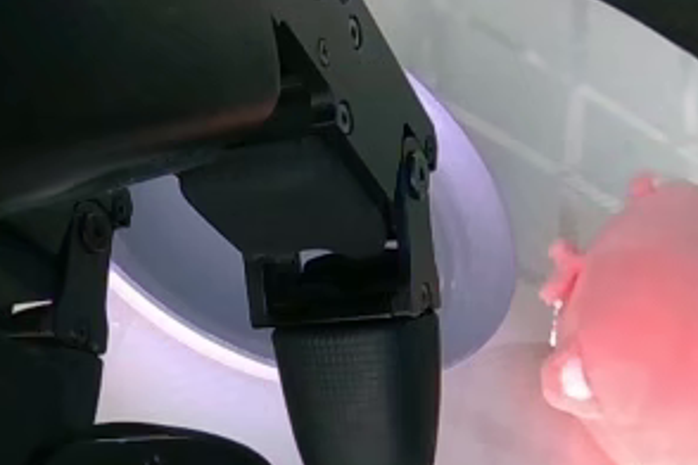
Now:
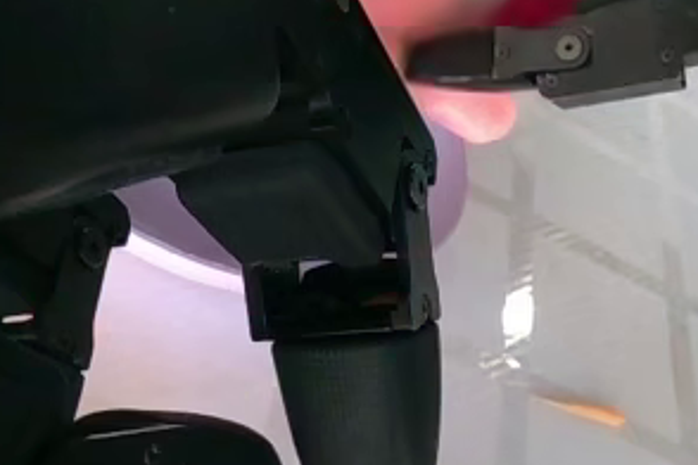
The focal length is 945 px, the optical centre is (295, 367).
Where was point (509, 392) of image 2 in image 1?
out of view
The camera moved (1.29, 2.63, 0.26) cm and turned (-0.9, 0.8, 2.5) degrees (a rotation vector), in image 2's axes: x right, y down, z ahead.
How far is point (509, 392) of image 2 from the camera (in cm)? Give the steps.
Match in image 1: out of view, so can't triangulate
Estimated depth: about 36.6 cm
